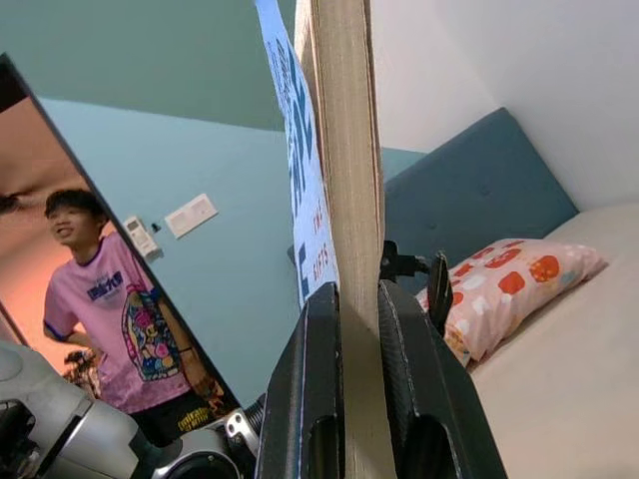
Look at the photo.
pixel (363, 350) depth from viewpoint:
9.8 centimeters
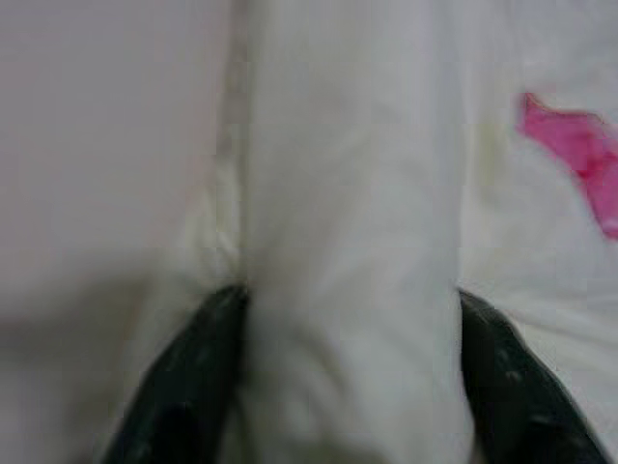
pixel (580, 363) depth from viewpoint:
11.0 centimeters
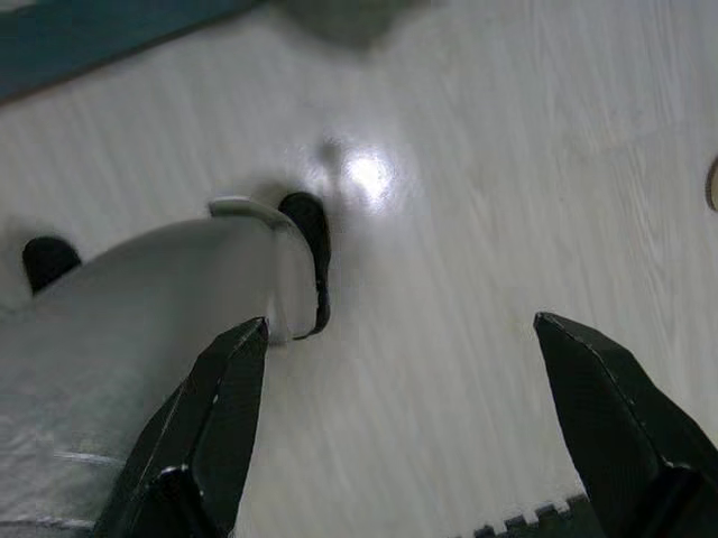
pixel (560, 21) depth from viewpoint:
57.4 centimeters
